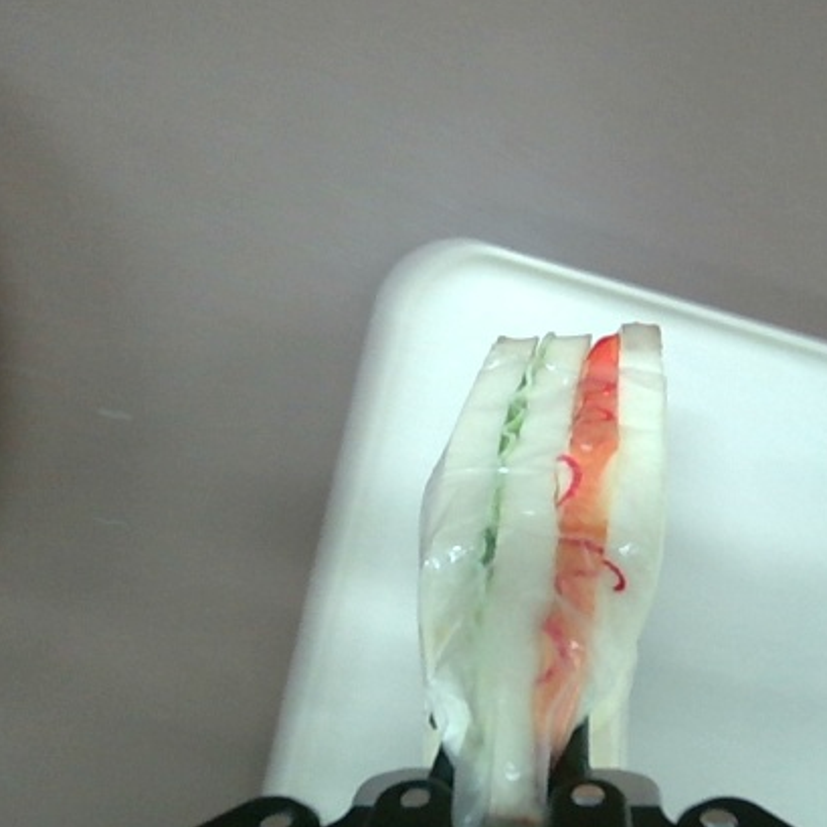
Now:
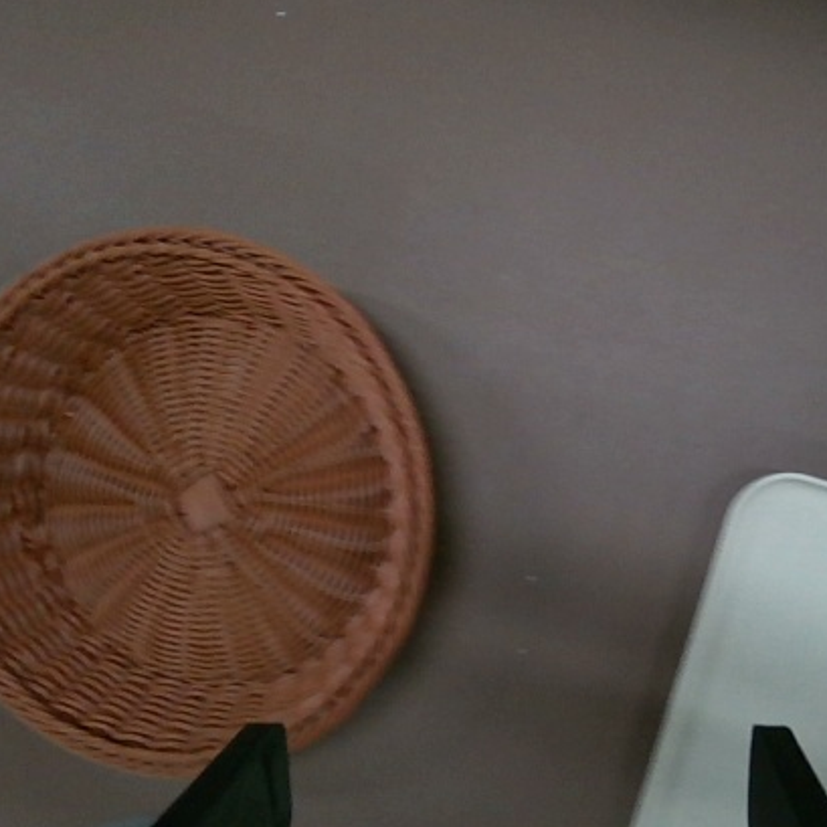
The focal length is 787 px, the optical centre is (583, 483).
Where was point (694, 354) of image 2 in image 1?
[341, 74]
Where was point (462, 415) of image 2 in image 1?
out of view
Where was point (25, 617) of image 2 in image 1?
out of view
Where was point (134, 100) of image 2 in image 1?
out of view
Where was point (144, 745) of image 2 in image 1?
out of view
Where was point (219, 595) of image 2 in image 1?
out of view
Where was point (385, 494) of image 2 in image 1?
out of view
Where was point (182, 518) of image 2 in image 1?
out of view
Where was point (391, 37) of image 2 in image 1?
out of view
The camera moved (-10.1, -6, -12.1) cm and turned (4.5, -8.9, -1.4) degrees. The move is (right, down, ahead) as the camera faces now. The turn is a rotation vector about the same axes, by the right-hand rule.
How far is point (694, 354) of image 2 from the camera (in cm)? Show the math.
Match in image 1: (341, 74)
Lens distortion: small
With the camera's turn undone = (341, 74) rotated by (-4.5, 8.9, 1.4) degrees = (484, 157)
Parallax in x = 484 - 694 = -210 px
Pixels from centre = 484 - 583 = -99 px
Depth = (focal length * move right - pixels from centre * move ahead) / parallax = (787 * (-10.1) - (-99) * (-12.1)) / (-210) = (-7948.7 - 1197.9) / (-210) = -9146.6 / (-210) = 43.6 cm
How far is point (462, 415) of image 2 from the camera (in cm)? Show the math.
Match in image 1: out of view, so can't triangulate
Estimated depth ~ 44.9 cm
